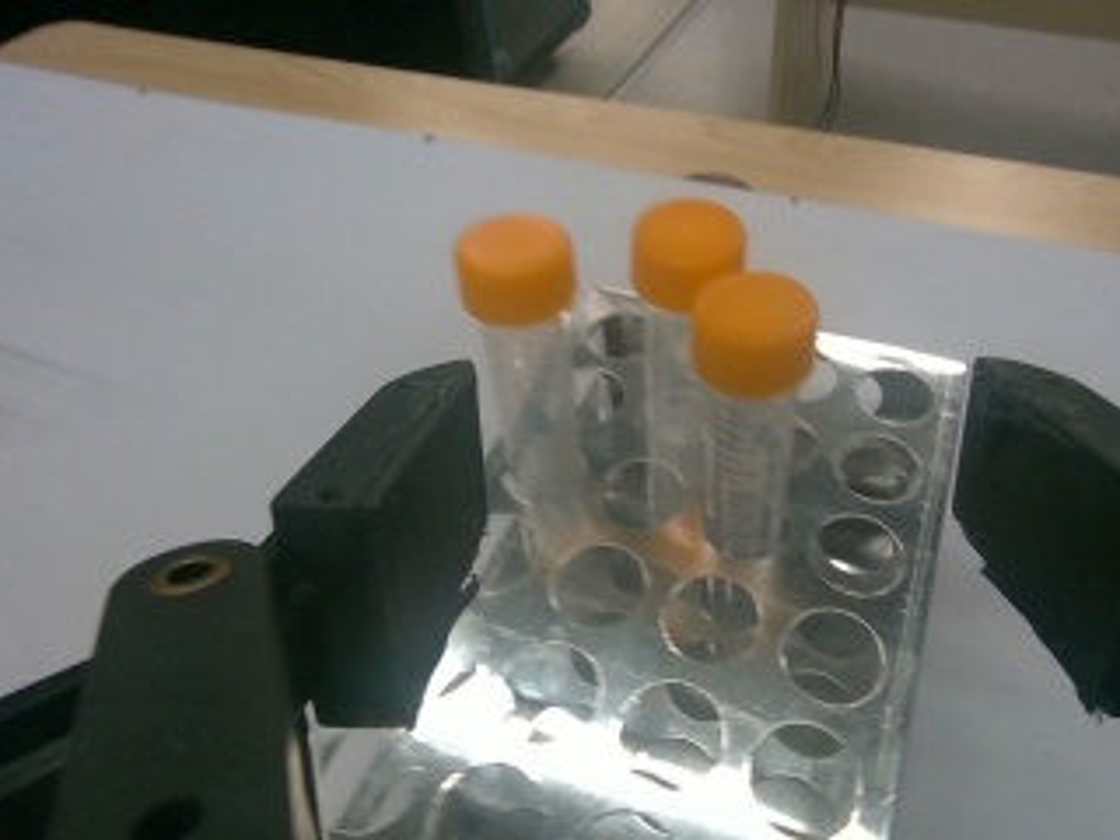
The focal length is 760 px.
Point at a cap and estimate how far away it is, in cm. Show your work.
Location: (691, 232)
Edge pixels: (635, 255), (743, 255)
Span in pixels = 743 − 635 = 108 px
True span ≈ 1.9 cm
Depth = focal length × true span / span in pixels = 760 × 1.9 / 108 = 13.4 cm
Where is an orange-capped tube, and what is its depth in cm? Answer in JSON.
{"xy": [757, 306], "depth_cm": 12.2}
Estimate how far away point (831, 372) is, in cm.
19.1
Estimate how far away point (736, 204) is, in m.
0.365
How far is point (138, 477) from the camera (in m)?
0.266
